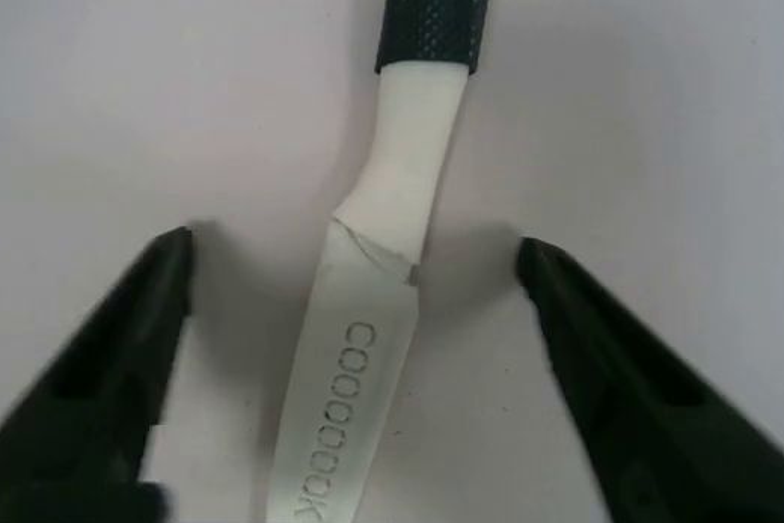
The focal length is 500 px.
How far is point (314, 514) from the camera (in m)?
0.156
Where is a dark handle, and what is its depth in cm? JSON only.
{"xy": [433, 26], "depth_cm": 12.0}
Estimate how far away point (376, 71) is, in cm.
13.5
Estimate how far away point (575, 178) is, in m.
0.126
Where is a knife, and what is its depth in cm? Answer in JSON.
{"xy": [362, 306], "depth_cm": 13.9}
